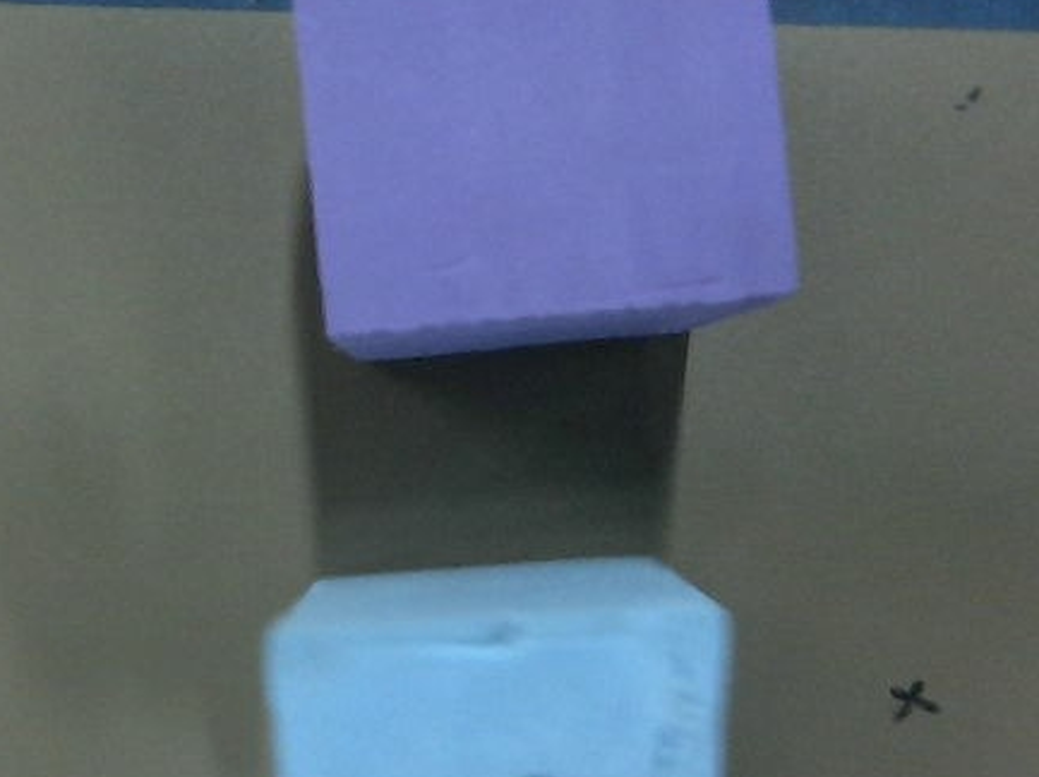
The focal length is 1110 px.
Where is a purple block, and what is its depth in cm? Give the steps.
Position in the image: (538, 89)
Edges: (306, 122), (776, 72)
Span in pixels = √((776 - 306)² + (122 - 72)²) = 473 px
True span ≈ 5.9 cm
Depth = focal length × true span / span in pixels = 1110 × 5.9 / 473 = 13.8 cm
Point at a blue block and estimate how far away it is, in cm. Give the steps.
Position in the image: (502, 763)
Edges: (277, 774), (723, 761)
Span in pixels = √((723 - 277)² + (774 - 761)²) = 446 px
True span ≈ 5.5 cm
Depth = focal length × true span / span in pixels = 1110 × 5.5 / 446 = 13.7 cm
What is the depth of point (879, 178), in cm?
19.6
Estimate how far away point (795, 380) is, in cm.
19.6
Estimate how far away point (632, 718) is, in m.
0.137
